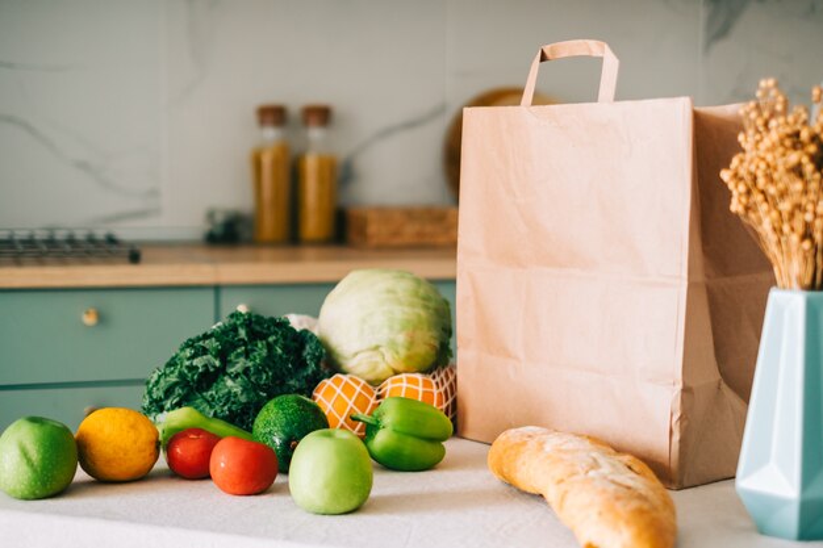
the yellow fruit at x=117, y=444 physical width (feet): 0.2
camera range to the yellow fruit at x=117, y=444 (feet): 4.9
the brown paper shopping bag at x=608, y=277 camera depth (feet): 5.0
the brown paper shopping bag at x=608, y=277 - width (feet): 0.9
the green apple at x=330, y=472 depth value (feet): 4.6
